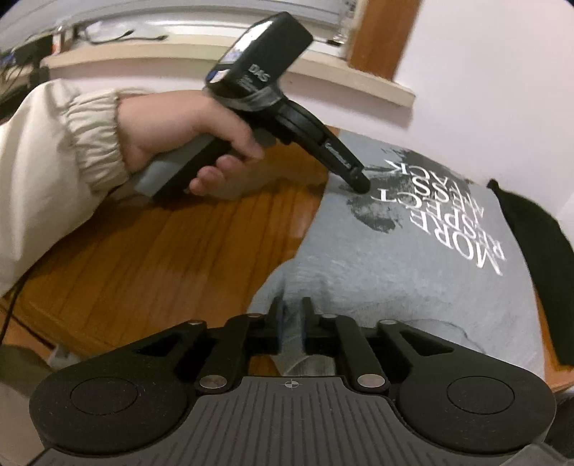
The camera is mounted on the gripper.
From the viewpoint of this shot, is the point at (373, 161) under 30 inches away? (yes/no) Yes
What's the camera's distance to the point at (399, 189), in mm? Maybe 268 millimetres.
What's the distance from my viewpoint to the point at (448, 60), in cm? Close to 29.9 centimetres.
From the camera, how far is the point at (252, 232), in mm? Its depth is about 226 millimetres.
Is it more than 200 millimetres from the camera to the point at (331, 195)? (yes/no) Yes
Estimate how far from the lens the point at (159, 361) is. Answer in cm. It's roughly 6.1 centimetres from the lens.
